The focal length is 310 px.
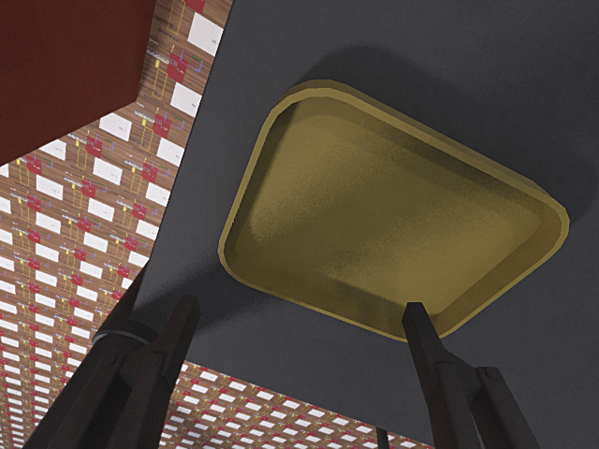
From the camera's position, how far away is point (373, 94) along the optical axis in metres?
0.214

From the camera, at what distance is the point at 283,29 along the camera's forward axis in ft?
0.645

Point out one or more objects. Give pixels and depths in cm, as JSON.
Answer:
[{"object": "tray", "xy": [381, 215], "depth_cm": 26.8}]

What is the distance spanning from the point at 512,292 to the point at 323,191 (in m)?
0.226

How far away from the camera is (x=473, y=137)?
0.226m

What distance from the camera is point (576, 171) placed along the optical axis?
234 millimetres

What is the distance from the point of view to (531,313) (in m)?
0.328

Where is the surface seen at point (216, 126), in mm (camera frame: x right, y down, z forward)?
(-64, -76, 238)

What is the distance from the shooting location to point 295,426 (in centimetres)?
211.8

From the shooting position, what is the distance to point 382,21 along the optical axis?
0.190 m

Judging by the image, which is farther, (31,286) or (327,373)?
(31,286)

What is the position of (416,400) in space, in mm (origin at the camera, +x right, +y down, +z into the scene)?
(173, 262, 454)

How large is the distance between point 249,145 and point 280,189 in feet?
0.145

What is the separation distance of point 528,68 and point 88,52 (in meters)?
0.746

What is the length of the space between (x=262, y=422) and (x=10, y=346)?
1.625m

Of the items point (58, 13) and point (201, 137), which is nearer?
point (201, 137)

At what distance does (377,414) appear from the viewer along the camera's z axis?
0.490 metres

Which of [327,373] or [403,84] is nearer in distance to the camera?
[403,84]
